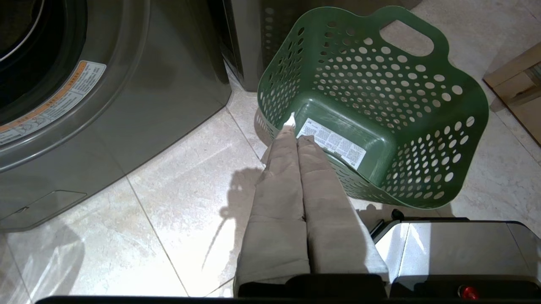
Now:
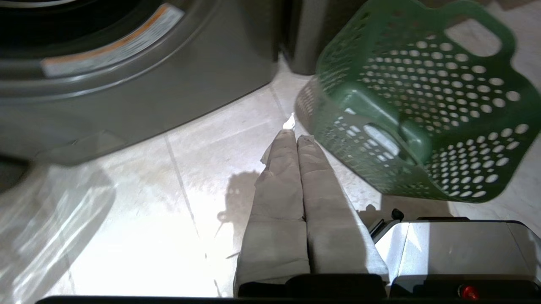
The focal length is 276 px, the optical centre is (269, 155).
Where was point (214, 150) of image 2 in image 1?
[179, 185]
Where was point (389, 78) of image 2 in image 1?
[342, 84]
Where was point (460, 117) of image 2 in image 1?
[416, 113]
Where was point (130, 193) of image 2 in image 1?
[100, 245]
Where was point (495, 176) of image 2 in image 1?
[451, 174]
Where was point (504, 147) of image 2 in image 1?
[456, 141]
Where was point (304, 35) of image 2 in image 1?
[246, 56]
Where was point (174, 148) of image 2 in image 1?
[138, 189]
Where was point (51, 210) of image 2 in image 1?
[17, 279]
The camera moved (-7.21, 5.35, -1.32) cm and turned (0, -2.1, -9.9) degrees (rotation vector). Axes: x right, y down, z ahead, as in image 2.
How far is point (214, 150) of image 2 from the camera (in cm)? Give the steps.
Same point in image 1: (179, 185)
Lens distortion: small
With the camera's turn undone = (179, 185) rotated by (0, 2.1, 9.9) degrees = (186, 170)
Parallax in x = 186 - 214 = -28 px
Pixels from centre = 186 - 269 = -83 px
Depth = (focal length * move right - pixels from centre * move ahead) / parallax = (276 * (-7.21) - (-83) * (-1.32)) / (-28) = (-1989.96 - 109.56) / (-28) = -2099.52 / (-28) = 75.0 cm
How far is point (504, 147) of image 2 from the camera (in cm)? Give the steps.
Same point in image 1: (456, 141)
Lens distortion: small
With the camera's turn undone = (456, 141) rotated by (0, 2.1, 9.9) degrees = (471, 175)
Parallax in x = 471 - 504 = -33 px
Pixels from centre = 471 - 269 = 202 px
Depth = (focal length * move right - pixels from centre * move ahead) / parallax = (276 * (-7.21) - 202 * (-1.32)) / (-33) = (-1989.96 - (-266.64)) / (-33) = -1723.32 / (-33) = 52.2 cm
